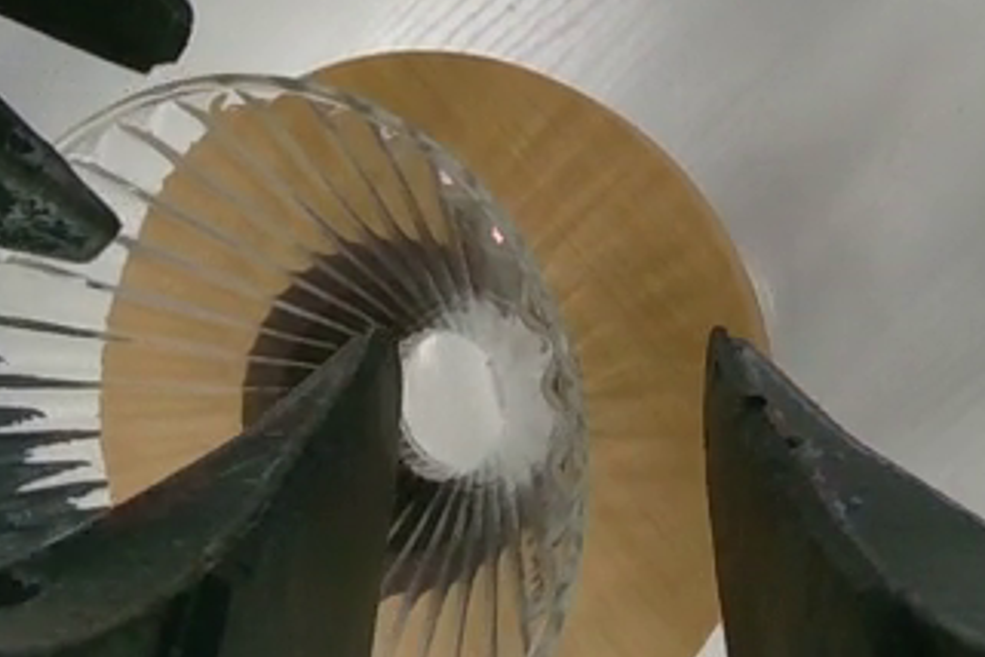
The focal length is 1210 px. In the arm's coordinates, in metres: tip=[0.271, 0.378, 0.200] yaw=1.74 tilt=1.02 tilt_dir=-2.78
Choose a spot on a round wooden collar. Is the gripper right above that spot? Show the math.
Round wooden collar: pixel (639, 265)
Where the gripper would land: (627, 359)
Gap right in the image ≈ 0.002 m
Gap up in the image ≈ 0.014 m
Image right, in the arm's axes = (cos(yaw), sin(yaw)) = (cos(1.74), sin(1.74)) = (-0.168, 0.986)
Image up, in the arm's axes = (-sin(yaw), cos(yaw)) = (-0.986, -0.168)
Move = gap right × image right + gap up × image up = 0.002 × (-0.168, 0.986) + 0.014 × (-0.986, -0.168) = (-0.014, 0.000) m
Target = tip + move = (0.271, 0.378) + (-0.014, 0.000) = (0.257, 0.378) m
Length of the move = √((-0.014)² + 0.000²) = 0.014 m
Lined up (within 0.02 m)? 0.014 < 0.02, so yes
